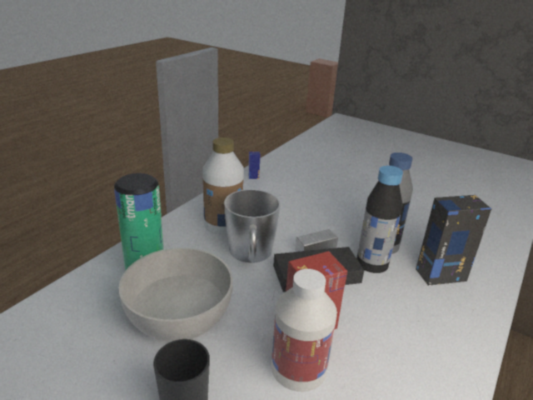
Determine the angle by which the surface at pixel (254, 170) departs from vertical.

0°

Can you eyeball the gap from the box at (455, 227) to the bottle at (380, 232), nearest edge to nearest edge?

0.04 m

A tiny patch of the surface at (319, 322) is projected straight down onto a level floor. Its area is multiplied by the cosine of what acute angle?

55°

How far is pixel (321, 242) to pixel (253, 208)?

0.11 m

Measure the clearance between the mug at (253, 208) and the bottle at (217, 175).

0.01 m

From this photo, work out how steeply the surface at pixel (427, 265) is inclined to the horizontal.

90°

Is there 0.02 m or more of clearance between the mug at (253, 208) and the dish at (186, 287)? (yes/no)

yes

